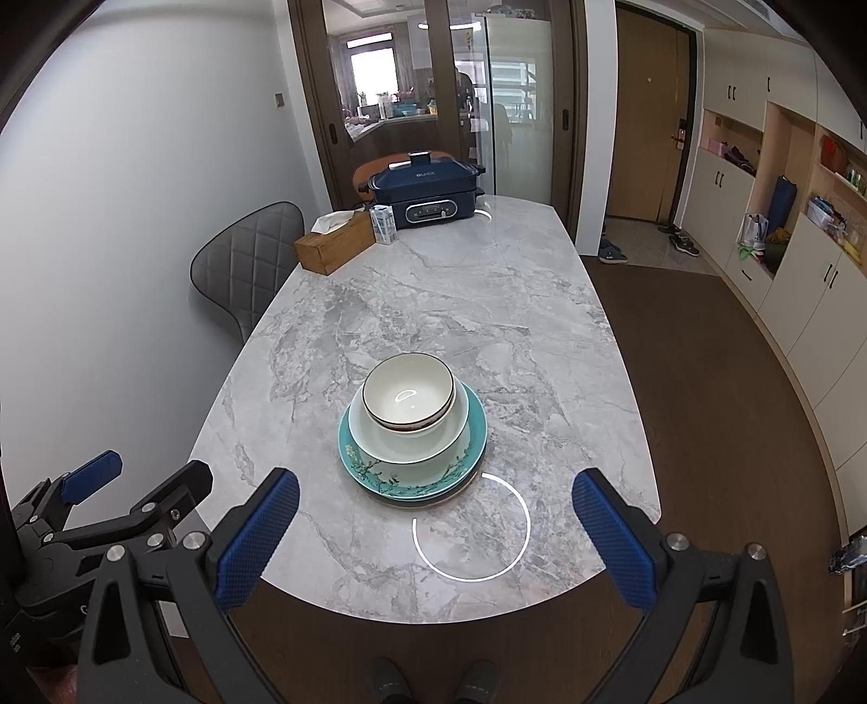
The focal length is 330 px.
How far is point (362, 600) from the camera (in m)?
0.345
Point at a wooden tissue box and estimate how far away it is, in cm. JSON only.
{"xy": [320, 253], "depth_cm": 78.0}
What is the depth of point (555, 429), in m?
0.480
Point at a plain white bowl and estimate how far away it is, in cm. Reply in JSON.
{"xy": [407, 392], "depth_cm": 43.0}
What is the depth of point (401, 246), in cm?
89.0
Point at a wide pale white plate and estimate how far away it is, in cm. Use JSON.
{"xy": [380, 443], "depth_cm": 40.9}
